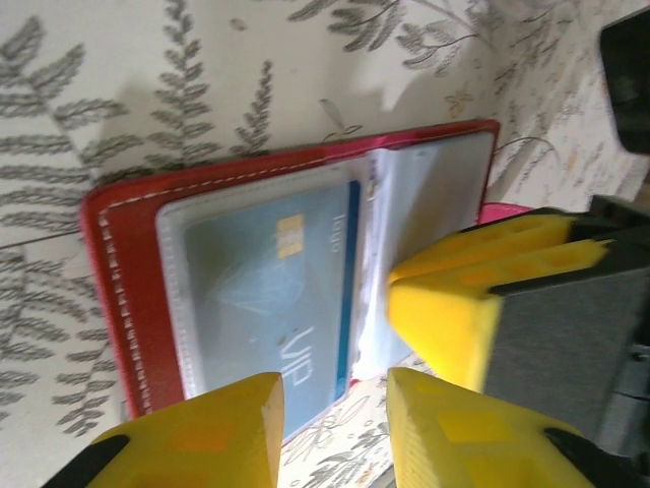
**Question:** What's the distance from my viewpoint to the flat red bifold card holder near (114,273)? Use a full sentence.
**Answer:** Measured from the camera, the flat red bifold card holder near (114,273) is 76 millimeters away.

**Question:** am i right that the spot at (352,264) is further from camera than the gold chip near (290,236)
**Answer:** yes

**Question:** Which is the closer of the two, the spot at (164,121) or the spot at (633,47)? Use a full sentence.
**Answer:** Of the two, the spot at (164,121) and the spot at (633,47), the one nearest the camera is the spot at (164,121).

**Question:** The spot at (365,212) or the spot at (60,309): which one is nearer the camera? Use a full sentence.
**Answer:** Comparing the spot at (365,212) and the spot at (60,309), the smaller distance from the camera belongs to the spot at (60,309).

